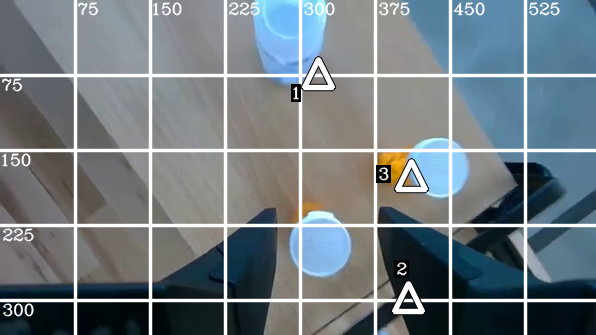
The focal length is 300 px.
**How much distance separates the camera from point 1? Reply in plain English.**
Judging by eye, point 1 is 18.6 centimeters from the camera.

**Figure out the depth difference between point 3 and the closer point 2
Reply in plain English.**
Along the depth axis, point 3 lies beyond point 2 by 4.7 centimeters.

